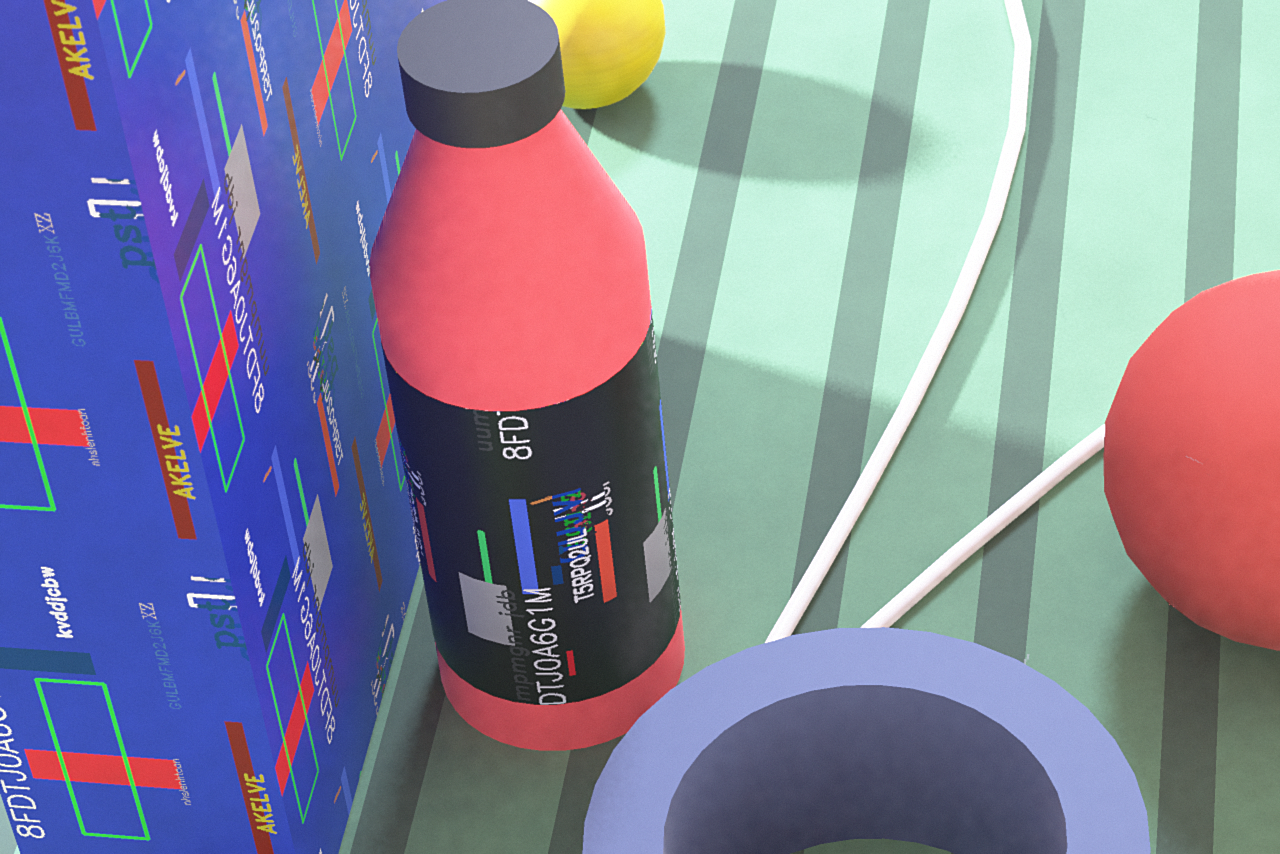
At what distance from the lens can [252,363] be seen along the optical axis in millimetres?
594

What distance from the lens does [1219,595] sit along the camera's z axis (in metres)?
0.66

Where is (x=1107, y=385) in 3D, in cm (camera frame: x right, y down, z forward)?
(11.0, -1.0, 76.2)

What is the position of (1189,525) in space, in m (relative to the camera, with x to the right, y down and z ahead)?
(0.112, 0.020, 0.659)

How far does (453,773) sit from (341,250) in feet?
0.39

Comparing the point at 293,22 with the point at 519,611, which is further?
the point at 519,611

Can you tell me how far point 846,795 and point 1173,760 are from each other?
7.2 cm

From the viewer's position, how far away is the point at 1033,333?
776 mm

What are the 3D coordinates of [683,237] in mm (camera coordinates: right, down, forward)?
(11, -48, 812)

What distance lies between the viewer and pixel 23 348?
0.55 m

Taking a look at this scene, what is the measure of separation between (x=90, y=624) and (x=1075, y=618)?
0.23m

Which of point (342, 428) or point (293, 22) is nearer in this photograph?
point (293, 22)

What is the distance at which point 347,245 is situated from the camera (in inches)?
25.86

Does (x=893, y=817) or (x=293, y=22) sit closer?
(x=293, y=22)

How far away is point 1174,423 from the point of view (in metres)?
0.66

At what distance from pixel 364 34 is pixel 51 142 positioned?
150 mm

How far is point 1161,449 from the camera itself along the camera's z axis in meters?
0.66

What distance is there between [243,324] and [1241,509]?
0.677 ft

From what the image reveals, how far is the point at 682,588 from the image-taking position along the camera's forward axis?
0.72 m

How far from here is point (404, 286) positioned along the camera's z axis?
616 millimetres

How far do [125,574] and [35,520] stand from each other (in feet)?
0.06
